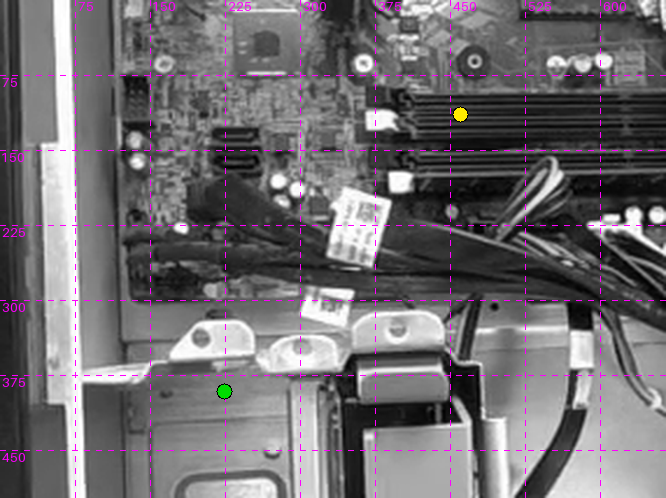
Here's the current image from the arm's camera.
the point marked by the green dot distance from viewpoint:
0.321 m.
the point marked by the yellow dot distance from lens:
0.313 m.
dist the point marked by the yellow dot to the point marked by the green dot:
0.124 m.
